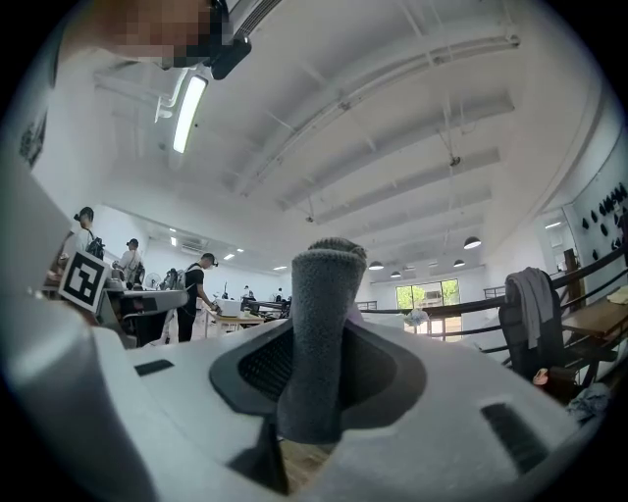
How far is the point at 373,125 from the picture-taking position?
1908 mm

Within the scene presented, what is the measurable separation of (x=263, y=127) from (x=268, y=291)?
703.4 cm

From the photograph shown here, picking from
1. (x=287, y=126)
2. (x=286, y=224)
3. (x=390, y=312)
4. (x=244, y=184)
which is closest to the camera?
(x=390, y=312)

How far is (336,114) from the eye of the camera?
1.652 meters

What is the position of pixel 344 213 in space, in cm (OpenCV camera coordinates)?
(89.8, -102.2, 436.1)

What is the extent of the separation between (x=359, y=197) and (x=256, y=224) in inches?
115.60

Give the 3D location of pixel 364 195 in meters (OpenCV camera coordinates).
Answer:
(1.336, -1.395, 3.779)

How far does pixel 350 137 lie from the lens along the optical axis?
218.6cm

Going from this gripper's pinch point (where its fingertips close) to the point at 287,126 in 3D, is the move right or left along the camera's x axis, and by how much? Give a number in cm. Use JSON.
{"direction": "left", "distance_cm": 39.8}

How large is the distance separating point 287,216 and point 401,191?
330.3 centimetres

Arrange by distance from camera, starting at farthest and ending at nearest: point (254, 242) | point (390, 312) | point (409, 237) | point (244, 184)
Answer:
point (409, 237), point (254, 242), point (244, 184), point (390, 312)

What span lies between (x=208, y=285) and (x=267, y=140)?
6813 mm

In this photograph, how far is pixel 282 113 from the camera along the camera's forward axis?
1.695 metres

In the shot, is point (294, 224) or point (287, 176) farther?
point (294, 224)

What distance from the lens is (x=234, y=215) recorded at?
11.453ft

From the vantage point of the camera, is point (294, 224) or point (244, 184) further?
point (294, 224)

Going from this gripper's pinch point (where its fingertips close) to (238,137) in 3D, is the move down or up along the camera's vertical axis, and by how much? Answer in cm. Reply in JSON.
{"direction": "up", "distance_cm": 191.4}

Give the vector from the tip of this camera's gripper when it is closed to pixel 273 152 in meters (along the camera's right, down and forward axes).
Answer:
(-0.719, -1.694, 2.153)

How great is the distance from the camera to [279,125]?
1884 mm

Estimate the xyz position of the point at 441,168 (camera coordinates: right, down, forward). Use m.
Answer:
(2.854, -1.792, 2.511)

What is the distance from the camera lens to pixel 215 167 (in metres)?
2.521

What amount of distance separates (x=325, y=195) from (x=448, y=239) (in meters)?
5.448

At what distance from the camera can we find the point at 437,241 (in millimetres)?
5173

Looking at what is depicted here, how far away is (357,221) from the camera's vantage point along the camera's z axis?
4.974 m

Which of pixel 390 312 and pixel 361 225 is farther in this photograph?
pixel 361 225

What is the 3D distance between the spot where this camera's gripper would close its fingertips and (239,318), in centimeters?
262.4

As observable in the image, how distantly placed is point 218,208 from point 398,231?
5.913 metres
